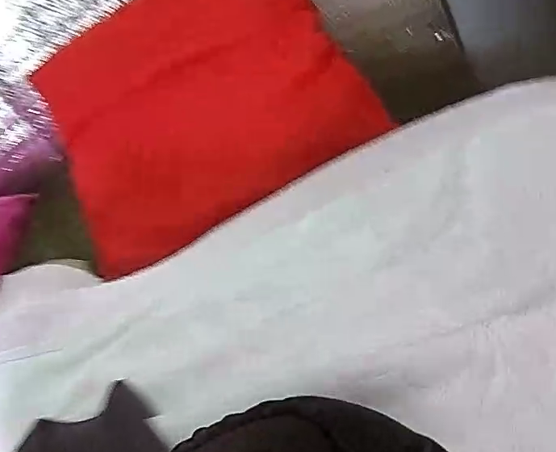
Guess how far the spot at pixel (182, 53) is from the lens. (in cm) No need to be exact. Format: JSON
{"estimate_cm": 58}
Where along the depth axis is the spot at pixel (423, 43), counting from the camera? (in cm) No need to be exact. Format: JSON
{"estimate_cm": 67}
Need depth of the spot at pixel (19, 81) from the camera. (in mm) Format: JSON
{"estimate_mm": 687}
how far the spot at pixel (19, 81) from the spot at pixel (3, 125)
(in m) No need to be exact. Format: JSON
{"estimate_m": 0.09}
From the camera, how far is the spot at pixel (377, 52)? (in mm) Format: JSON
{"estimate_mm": 674}
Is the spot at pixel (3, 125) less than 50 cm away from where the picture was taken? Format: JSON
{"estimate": false}
